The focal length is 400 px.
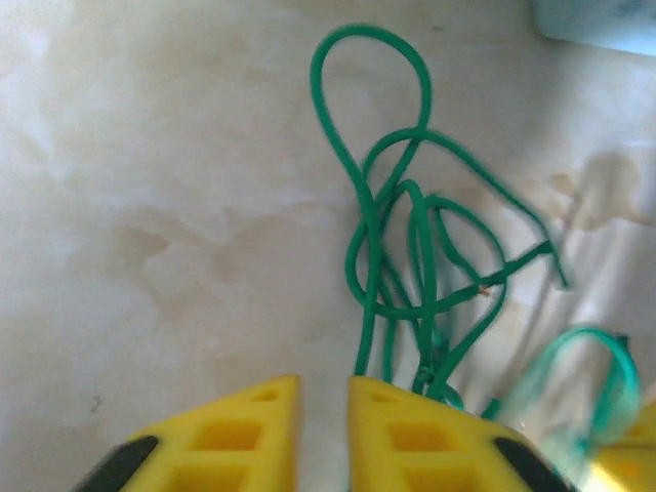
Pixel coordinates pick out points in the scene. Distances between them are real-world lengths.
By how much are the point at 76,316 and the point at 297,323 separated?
5.5 cm

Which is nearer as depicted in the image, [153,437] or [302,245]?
[153,437]

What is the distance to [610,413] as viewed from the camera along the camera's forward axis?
0.132m

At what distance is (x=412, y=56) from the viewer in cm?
12.5

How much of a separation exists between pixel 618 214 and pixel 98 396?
0.561ft

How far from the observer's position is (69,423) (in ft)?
0.311

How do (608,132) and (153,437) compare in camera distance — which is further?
(608,132)

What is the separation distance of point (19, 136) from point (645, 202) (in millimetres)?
196

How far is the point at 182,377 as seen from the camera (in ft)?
0.334

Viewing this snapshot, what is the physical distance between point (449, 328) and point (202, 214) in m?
0.078

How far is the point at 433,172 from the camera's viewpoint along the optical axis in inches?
4.87

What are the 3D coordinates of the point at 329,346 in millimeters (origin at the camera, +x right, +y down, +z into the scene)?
(2, 27, 111)

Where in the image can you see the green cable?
(418, 246)

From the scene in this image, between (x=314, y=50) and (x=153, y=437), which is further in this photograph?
(x=314, y=50)

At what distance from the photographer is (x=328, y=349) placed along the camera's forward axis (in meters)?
0.111

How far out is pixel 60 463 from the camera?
94mm

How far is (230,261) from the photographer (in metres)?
0.107

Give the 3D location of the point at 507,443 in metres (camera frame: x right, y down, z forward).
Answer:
(0.029, 0.030, 0.062)
